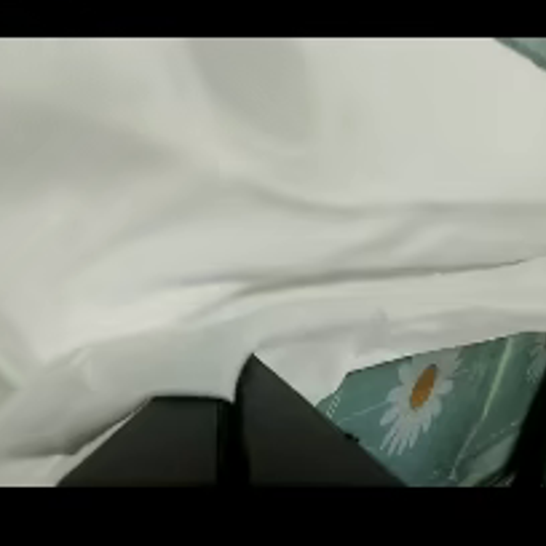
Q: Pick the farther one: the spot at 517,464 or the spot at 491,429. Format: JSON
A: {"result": "spot at 517,464"}
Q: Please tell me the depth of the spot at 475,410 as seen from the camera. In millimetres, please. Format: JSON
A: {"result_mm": 625}
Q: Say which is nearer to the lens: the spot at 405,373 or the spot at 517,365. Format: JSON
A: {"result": "spot at 405,373"}
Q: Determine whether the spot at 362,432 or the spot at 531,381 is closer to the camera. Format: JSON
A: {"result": "spot at 362,432"}
